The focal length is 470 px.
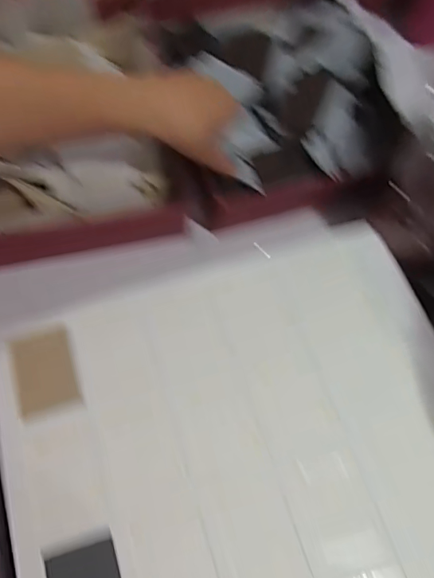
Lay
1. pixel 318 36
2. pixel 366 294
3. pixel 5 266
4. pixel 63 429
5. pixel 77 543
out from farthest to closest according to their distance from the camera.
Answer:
pixel 318 36, pixel 5 266, pixel 366 294, pixel 63 429, pixel 77 543

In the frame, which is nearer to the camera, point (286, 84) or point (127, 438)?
point (127, 438)

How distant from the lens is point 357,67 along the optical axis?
49.6 cm

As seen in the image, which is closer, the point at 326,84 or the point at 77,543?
the point at 77,543

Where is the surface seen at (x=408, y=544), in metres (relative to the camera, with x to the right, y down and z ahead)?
(0.129, 0.174, 0.324)

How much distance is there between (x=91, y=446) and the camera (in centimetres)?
33.9

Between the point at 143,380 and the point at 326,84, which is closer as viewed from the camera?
the point at 143,380

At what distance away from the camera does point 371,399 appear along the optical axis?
358 mm

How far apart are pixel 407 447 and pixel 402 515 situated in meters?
0.046

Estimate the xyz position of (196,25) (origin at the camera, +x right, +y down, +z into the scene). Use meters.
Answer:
(-0.024, -0.290, 0.527)

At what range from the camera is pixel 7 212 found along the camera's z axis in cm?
41.1

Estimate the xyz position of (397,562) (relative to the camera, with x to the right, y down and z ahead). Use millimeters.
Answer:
(121, 184, 319)

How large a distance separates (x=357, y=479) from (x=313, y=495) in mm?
34

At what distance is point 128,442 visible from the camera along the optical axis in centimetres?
34.3

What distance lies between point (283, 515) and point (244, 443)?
0.057 m

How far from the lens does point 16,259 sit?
1.461ft

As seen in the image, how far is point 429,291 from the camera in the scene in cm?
42.7

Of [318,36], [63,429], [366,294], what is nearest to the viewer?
[63,429]

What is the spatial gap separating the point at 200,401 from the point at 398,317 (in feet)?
0.579

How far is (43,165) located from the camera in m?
0.431

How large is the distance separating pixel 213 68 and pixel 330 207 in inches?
7.66

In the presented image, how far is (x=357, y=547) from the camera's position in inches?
12.82

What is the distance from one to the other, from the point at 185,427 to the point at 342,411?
0.118 m
